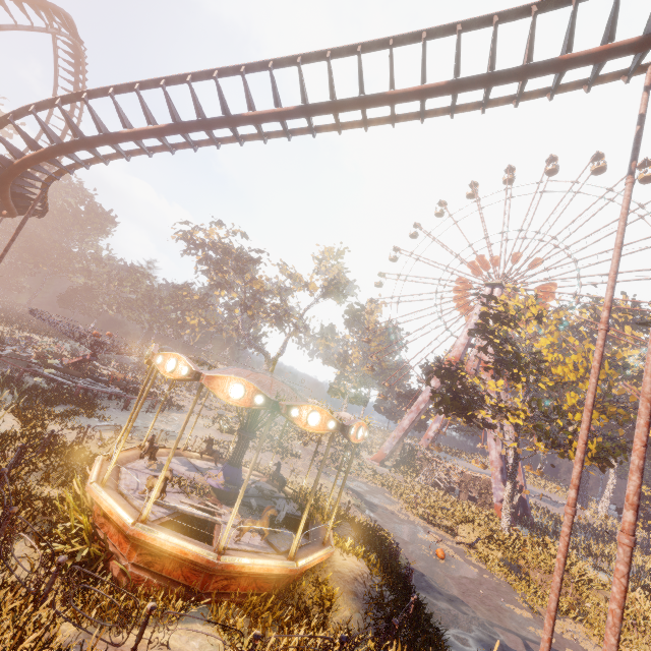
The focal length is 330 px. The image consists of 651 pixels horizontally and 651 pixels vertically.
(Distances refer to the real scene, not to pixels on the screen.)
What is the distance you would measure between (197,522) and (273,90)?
47.5 ft

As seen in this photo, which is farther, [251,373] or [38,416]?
[38,416]

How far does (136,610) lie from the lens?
20.9 feet

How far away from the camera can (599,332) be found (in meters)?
7.37

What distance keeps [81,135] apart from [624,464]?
348ft

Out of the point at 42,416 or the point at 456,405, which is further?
the point at 456,405

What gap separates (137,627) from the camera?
6.37 metres

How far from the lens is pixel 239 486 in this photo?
35.4 feet

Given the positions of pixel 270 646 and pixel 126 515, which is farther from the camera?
pixel 126 515

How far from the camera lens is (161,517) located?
8211 mm

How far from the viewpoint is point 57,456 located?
12031mm

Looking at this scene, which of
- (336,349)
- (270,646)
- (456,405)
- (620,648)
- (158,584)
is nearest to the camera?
(270,646)

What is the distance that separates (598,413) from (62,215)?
89.1 m

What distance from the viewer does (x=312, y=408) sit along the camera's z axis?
326 inches

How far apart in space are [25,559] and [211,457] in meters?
6.96

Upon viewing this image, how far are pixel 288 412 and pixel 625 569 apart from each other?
6.25m

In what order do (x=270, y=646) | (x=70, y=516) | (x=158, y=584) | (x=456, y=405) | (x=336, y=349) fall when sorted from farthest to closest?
(x=336, y=349) → (x=456, y=405) → (x=70, y=516) → (x=158, y=584) → (x=270, y=646)

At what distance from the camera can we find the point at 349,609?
8.42 metres

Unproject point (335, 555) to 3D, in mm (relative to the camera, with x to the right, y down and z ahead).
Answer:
(308, 7344, 10375)

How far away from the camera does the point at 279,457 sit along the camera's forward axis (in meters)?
25.1

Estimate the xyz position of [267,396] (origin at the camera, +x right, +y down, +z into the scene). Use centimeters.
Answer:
(-141, 171, 786)

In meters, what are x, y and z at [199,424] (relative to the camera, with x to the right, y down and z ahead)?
(-10.06, 7.95, 26.08)

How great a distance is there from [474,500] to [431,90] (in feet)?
142
